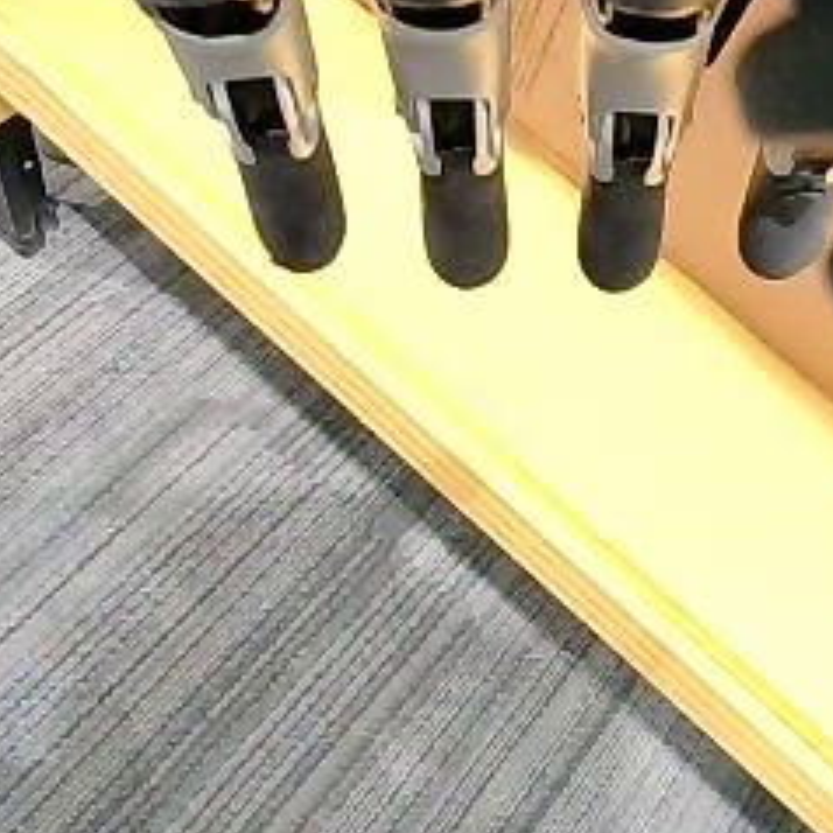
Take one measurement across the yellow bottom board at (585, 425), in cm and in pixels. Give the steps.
Real size ≈ 15.6 cm
Opposite edges: (492, 535), (701, 290)
Size in the image = √((701 − 492)² + (535 − 290)²) = 322 px
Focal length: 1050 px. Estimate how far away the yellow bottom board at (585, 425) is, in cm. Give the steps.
Depth = focal length × real size / size in the image = 1050 × 15.6 / 322 = 50.9 cm
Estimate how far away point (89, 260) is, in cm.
64.5
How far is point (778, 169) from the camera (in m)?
0.13
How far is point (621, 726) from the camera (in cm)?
64.1
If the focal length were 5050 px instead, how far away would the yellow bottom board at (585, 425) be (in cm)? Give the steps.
Depth = focal length × real size / size in the image = 5050 × 15.6 / 322 = 244.7 cm
